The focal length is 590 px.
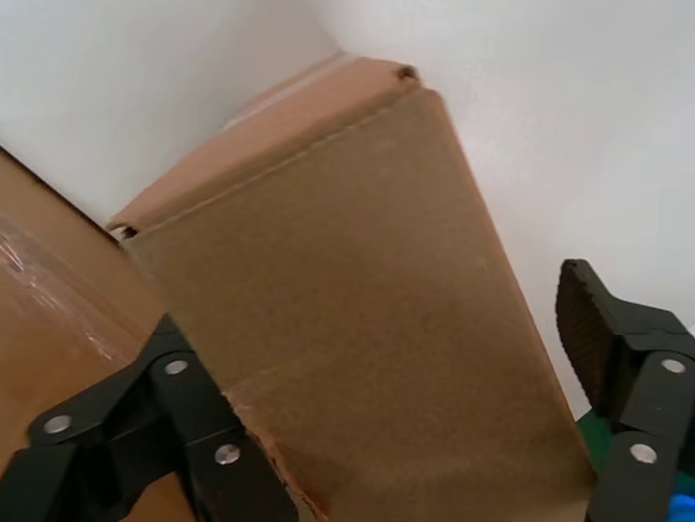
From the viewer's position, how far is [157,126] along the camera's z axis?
305 millimetres

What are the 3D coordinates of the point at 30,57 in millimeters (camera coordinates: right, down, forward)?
(-152, -98, 287)

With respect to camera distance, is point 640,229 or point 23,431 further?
point 640,229

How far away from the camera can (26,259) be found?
0.836ft

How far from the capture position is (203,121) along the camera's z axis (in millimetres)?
307

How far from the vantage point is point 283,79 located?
0.987 ft

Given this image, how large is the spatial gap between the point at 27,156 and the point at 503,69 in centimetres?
25.0

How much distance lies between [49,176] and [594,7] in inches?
11.61

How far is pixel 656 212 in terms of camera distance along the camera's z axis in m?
0.35

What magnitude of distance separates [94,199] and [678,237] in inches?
13.50

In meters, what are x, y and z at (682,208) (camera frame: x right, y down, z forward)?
(0.204, -0.032, 0.350)

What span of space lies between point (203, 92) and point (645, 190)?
10.11 inches

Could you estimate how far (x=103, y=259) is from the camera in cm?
30.3

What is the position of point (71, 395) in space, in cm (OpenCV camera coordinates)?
(-10.3, 5.0, 22.2)

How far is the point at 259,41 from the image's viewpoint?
29.2 cm

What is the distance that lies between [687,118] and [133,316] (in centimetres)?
31.9

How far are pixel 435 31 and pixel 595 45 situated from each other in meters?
0.09

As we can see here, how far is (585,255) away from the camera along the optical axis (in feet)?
1.16

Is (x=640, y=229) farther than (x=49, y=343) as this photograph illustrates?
Yes

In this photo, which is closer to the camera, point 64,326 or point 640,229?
point 64,326

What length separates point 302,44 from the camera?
0.962 ft
